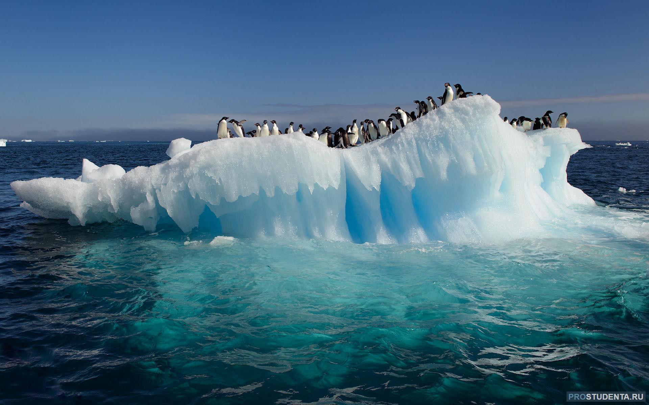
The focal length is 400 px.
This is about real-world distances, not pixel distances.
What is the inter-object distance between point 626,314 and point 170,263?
24.4 ft

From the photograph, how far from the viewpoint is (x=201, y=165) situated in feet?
28.1

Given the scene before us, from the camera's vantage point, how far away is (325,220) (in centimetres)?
898

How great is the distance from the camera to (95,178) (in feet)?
40.0

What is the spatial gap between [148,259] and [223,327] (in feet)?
12.0

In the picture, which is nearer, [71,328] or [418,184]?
[71,328]

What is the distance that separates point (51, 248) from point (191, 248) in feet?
11.2

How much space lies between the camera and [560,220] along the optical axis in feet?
35.9

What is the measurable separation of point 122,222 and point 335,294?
808 cm

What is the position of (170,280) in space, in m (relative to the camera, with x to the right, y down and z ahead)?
(-2.65, 1.34, 6.86)

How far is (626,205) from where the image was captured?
1455 centimetres

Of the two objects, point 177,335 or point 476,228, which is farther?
point 476,228

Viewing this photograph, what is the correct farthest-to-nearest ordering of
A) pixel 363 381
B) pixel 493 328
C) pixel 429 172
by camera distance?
1. pixel 429 172
2. pixel 493 328
3. pixel 363 381

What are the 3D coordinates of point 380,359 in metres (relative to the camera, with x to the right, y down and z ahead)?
(0.63, 1.77, 4.49)

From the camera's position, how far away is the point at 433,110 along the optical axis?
27.4 feet

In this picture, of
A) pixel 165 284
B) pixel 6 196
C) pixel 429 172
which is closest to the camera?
pixel 165 284

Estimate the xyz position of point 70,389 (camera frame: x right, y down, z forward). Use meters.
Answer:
(-2.61, 1.92, 4.09)

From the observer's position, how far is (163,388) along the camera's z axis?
4.05 m

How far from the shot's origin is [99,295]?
6.35 meters

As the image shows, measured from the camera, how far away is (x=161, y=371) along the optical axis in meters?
4.34

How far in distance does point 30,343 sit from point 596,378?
21.4 feet

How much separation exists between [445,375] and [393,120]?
1497 cm
